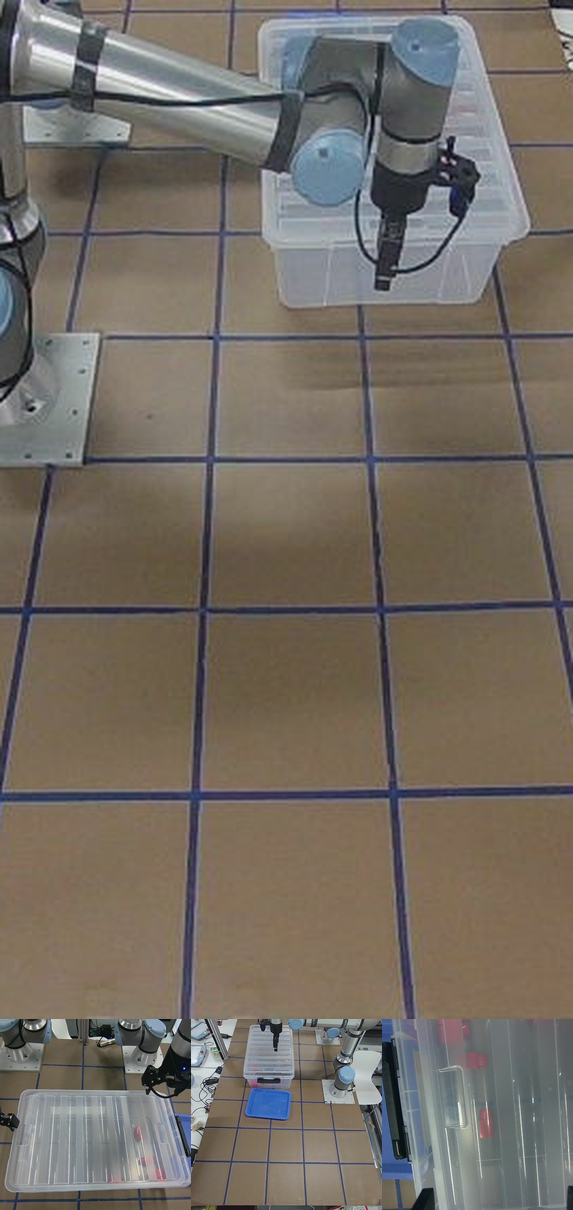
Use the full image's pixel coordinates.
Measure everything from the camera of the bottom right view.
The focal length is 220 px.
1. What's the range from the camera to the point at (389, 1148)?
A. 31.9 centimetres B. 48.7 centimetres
B. 48.7 centimetres
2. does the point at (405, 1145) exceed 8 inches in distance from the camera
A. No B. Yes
B. Yes
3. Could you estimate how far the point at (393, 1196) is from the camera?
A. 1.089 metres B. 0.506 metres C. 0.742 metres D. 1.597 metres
B. 0.506 metres
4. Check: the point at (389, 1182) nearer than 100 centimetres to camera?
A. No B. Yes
B. Yes
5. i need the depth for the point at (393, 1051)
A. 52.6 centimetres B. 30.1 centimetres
B. 30.1 centimetres
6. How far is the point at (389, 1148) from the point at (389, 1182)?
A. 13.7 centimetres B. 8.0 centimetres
B. 8.0 centimetres
